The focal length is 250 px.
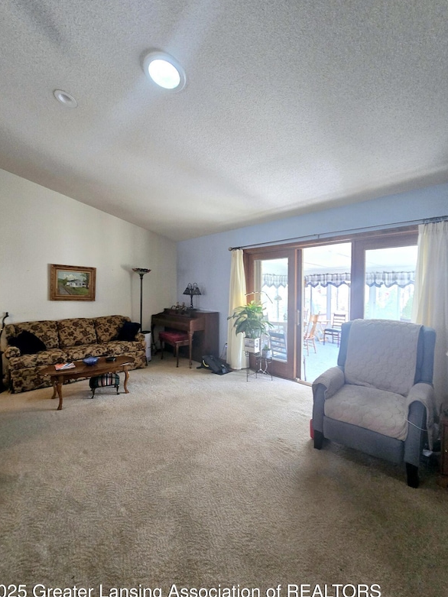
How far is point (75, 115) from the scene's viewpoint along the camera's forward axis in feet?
7.67

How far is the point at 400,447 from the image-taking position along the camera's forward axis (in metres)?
1.77

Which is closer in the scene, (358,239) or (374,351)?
(374,351)

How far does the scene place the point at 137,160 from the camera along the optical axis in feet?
9.42

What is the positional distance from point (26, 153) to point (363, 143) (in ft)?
12.5

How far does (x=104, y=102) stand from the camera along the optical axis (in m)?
2.13

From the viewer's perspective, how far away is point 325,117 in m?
1.80

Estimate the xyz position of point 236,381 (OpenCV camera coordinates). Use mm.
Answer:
(201, 1267, 3923)

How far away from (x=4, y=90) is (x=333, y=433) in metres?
3.97

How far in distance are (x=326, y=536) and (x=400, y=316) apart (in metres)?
2.39

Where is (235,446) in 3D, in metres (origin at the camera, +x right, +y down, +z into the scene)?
(0.10, 1.29, 2.24)

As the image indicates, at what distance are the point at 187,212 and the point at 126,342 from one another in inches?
98.2

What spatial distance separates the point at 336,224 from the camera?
3.22m

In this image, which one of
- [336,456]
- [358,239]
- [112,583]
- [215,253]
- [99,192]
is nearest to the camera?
[112,583]

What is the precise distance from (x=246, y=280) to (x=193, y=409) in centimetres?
236

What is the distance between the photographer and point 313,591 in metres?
1.16

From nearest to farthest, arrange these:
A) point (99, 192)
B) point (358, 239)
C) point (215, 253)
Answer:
point (358, 239) → point (99, 192) → point (215, 253)

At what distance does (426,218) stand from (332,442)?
2.37m

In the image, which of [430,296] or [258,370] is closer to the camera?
[430,296]

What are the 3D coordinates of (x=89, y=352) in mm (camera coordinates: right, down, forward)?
(-2101, 844, 4031)

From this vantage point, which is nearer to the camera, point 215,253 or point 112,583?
point 112,583

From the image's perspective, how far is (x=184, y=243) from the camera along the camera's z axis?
582 centimetres

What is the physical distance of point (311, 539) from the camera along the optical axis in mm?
1391
